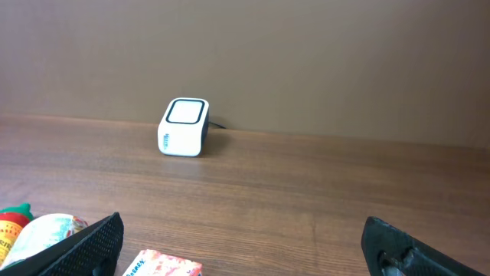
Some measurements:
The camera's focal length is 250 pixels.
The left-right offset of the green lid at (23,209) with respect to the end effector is 0.28 m to the left.
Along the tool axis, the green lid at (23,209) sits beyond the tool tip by 0.17 m.
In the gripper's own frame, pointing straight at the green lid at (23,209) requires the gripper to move down.
